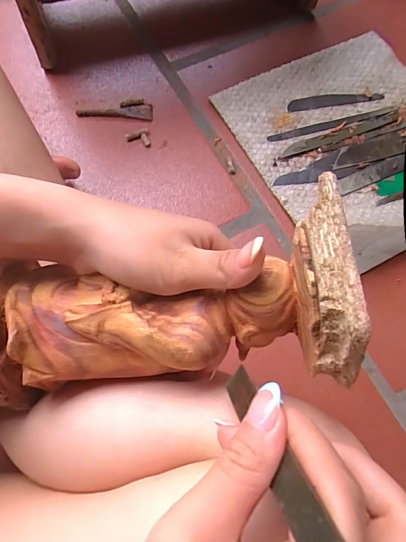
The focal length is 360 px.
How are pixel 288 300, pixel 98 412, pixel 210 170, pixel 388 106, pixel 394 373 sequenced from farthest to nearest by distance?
pixel 388 106, pixel 210 170, pixel 394 373, pixel 98 412, pixel 288 300

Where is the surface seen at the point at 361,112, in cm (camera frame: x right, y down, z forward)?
(22.4, -22.2, 51.1)

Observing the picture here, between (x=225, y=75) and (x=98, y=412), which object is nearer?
(x=98, y=412)

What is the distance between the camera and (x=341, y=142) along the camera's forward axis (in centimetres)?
48.5

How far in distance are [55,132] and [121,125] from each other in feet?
0.283

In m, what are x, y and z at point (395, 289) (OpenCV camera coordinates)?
(0.221, 0.021, 0.417)

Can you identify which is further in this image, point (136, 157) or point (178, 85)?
point (178, 85)

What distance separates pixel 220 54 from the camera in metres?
0.546

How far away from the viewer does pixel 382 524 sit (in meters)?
0.129

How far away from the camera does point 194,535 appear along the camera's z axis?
0.116 m

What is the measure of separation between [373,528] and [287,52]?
64.1 centimetres

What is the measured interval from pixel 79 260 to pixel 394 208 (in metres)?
0.397

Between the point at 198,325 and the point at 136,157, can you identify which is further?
the point at 136,157

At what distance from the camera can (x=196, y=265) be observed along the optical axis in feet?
0.606

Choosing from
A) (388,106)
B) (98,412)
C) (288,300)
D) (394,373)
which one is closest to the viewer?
(288,300)

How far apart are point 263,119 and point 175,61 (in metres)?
0.166

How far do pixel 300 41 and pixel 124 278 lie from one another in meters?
0.581

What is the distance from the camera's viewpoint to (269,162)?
46.9cm

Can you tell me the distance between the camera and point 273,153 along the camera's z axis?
1.555 ft

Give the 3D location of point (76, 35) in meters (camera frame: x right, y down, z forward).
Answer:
(-0.202, -0.376, 0.575)

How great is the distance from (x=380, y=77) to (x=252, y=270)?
1.705 ft

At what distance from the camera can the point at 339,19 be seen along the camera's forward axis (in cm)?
60.7

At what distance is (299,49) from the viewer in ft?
1.933
